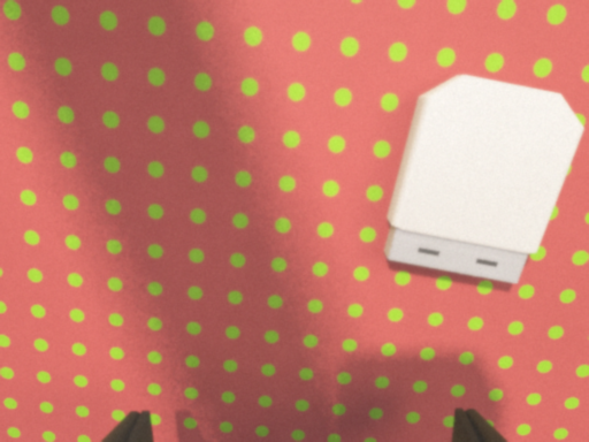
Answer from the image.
[request] What depth would a depth sensor at the camera report for the plug @ x=480, y=176? Measure in millimetres. No need to be exact.
[reply] 95
[request] nearer the camera? pixel x=587, y=357 or pixel x=450, y=21
[reply] pixel x=450, y=21
[request] How far back from the lens is pixel x=328, y=365? Measure in millimetres. No need to be exact.
[reply] 121
[request] What is the distance between the camera and pixel x=476, y=173? Measure in millimetres. No need to be exact.
[reply] 95
